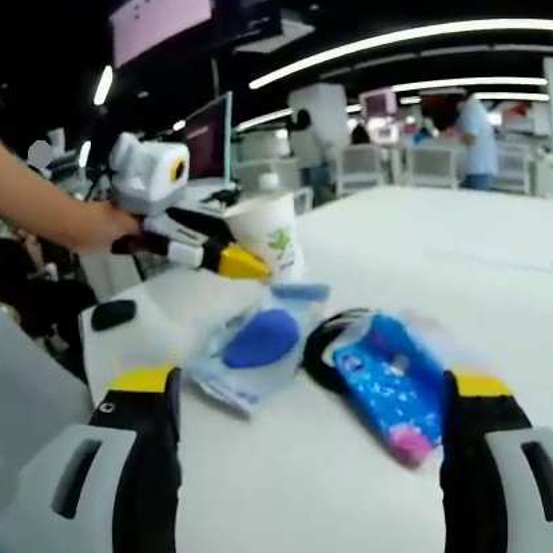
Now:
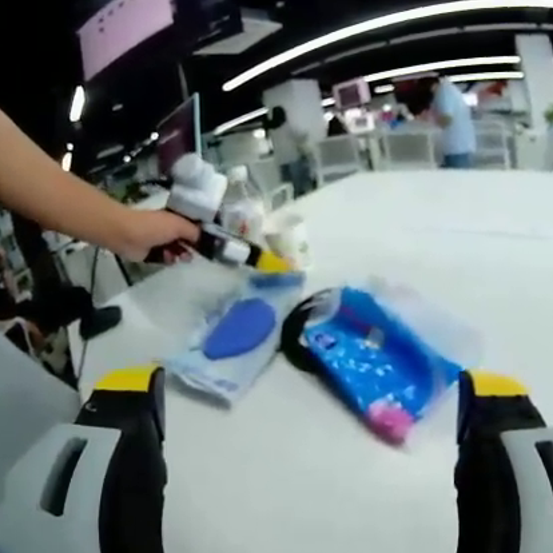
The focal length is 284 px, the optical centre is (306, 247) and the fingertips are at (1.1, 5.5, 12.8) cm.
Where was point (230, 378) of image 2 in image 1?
[251, 390]
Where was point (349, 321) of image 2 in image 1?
[377, 346]
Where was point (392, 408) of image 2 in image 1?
[412, 433]
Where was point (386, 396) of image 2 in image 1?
[408, 421]
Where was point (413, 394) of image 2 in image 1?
[433, 421]
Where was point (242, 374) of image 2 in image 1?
[263, 387]
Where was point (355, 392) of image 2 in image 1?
[379, 415]
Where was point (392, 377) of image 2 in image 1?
[414, 403]
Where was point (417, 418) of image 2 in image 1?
[435, 445]
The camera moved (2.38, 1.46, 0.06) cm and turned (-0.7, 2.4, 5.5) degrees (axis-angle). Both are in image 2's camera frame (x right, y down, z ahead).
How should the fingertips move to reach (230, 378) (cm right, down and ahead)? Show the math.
Same point in image 1: (251, 390)
Lens distortion: too large to triangulate
Depth by eye ≈ 24.8 cm
Right of the camera ≈ -7.4 cm
Down from the camera ≈ 12.7 cm
Offset = (right, down, depth) − fingertips = (-7.4, 12.7, 24.8) − (1.1, 5.5, 12.8) = (-8.5, 7.2, 12.0) cm
Between the fingers? no
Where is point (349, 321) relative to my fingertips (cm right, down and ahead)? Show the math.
Same point in image 1: (377, 346)
Lens distortion: too large to triangulate
Depth by eye ≈ 24.2 cm
Right of the camera ≈ 3.8 cm
Down from the camera ≈ 6.5 cm
Offset = (right, down, depth) − fingertips = (3.8, 6.5, 24.2) − (1.1, 5.5, 12.8) = (2.7, 1.0, 11.4) cm
Between the fingers? no
